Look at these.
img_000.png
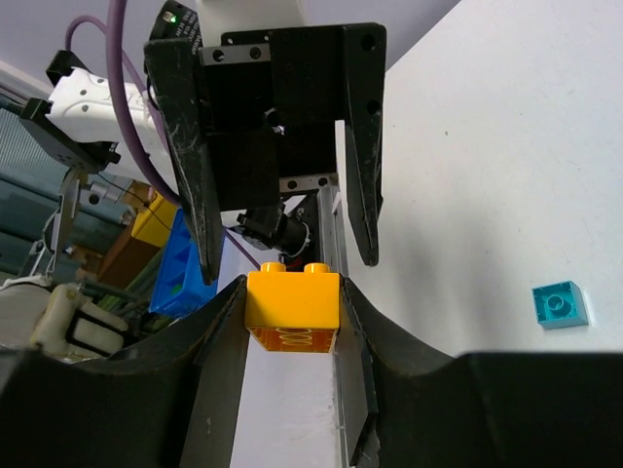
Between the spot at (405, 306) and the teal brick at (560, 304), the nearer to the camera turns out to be the teal brick at (560, 304).
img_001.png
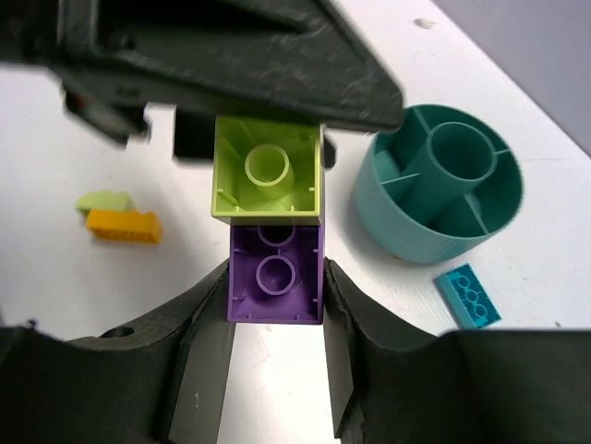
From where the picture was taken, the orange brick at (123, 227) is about 346 millimetres away.
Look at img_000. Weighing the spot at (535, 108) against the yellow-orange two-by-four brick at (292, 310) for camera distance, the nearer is the yellow-orange two-by-four brick at (292, 310).
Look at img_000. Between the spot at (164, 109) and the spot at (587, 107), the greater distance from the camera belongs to the spot at (587, 107).
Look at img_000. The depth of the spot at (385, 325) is 95 millimetres.
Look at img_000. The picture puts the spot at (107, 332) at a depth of 2053 millimetres.
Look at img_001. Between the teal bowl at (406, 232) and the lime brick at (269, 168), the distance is 236 millimetres.
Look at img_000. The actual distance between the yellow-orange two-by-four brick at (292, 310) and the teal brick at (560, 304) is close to 297 millimetres.
